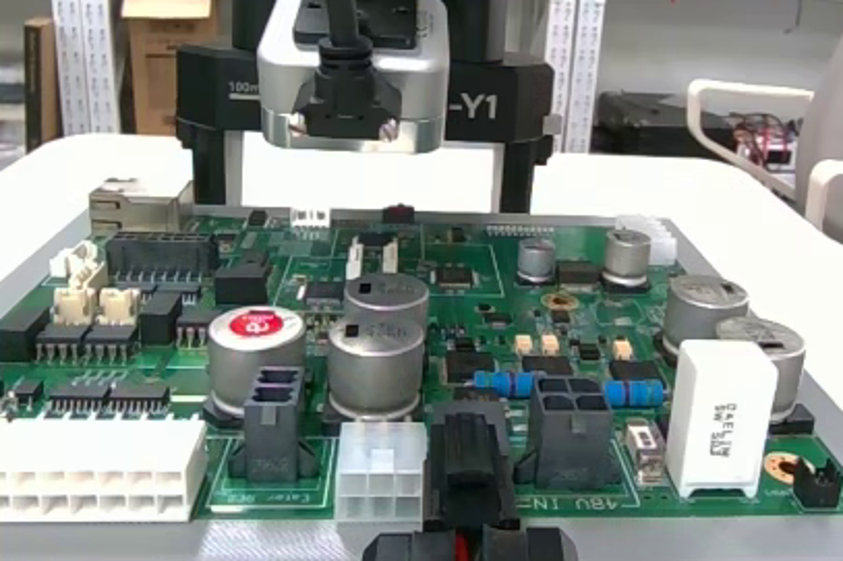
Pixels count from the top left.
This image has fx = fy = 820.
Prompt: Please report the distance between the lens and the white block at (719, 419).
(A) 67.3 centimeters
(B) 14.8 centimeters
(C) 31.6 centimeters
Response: (B) 14.8 centimeters

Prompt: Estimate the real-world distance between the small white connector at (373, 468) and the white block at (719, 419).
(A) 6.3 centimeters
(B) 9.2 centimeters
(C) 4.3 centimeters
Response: (A) 6.3 centimeters

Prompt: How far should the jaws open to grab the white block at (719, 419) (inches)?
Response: 0.7 inches.

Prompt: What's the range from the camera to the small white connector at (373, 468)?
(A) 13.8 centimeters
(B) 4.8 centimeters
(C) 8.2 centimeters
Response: (A) 13.8 centimeters

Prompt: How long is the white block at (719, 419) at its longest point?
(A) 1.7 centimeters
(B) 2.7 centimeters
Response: (B) 2.7 centimeters

